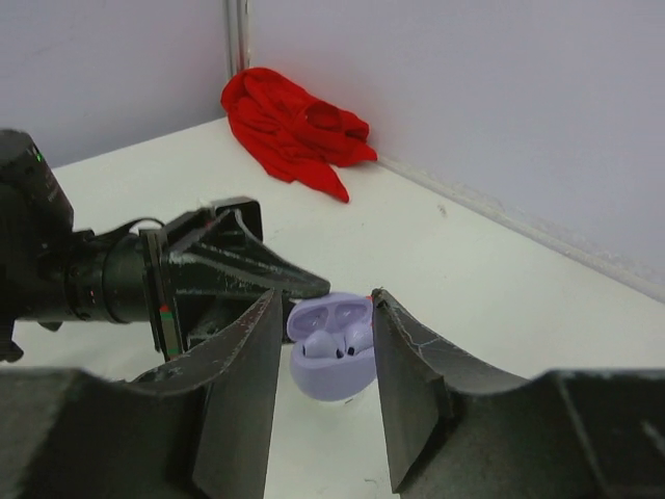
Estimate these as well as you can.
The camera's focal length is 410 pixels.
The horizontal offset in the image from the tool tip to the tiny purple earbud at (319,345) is 0.4cm left.
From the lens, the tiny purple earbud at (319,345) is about 19.1cm away.
